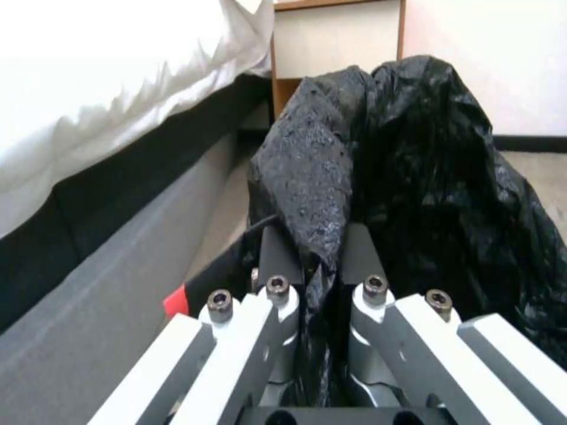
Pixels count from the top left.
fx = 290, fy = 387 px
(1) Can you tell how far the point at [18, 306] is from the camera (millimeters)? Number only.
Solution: 374
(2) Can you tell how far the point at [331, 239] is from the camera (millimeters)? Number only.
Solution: 101
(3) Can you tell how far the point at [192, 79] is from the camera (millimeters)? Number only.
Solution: 594
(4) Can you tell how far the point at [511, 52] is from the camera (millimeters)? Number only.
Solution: 986
